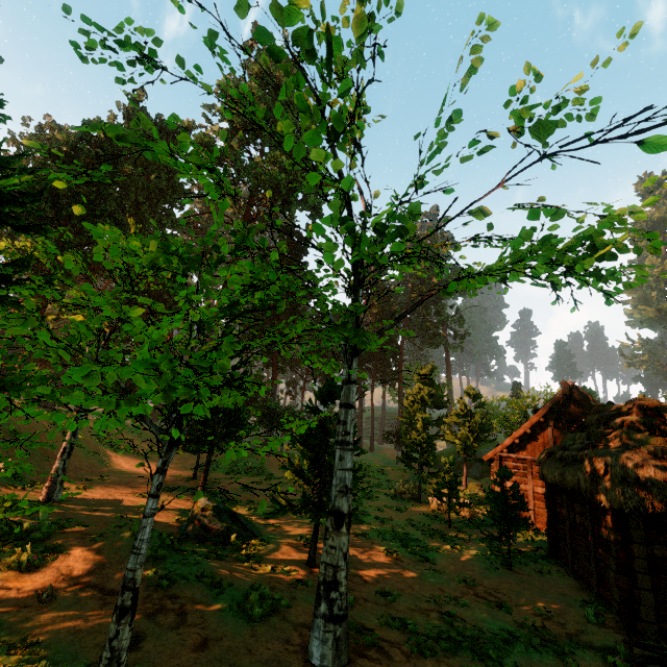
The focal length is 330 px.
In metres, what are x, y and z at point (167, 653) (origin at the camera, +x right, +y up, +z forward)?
(-2.92, -5.63, 5.86)

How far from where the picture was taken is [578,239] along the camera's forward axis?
5.58 meters

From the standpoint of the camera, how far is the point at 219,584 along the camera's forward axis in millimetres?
8188

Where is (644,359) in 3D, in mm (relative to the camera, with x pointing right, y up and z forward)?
(68678, -5637, 73625)

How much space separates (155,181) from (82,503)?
37.1 meters

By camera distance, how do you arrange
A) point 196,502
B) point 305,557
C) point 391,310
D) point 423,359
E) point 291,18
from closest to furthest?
1. point 291,18
2. point 305,557
3. point 196,502
4. point 391,310
5. point 423,359

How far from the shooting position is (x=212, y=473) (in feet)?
81.0

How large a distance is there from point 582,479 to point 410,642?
25.2ft

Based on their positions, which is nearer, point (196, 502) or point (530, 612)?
point (530, 612)

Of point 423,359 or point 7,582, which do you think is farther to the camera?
point 423,359

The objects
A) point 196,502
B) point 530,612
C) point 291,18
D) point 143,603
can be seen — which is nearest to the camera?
point 291,18

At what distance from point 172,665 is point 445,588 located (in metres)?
8.79

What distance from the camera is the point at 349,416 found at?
7.45 metres

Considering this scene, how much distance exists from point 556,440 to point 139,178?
43094 millimetres

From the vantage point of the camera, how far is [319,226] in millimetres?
6891

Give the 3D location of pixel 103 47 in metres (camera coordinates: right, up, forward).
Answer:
(-4.05, 5.05, 5.88)

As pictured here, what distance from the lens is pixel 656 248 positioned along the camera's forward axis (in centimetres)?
652

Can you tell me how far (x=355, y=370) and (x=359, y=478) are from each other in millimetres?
5129

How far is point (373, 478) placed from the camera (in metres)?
30.9

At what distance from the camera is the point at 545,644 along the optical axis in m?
8.36

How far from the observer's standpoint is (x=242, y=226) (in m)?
7.16

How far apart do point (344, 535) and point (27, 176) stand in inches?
302

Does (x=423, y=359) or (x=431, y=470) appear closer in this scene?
(x=431, y=470)
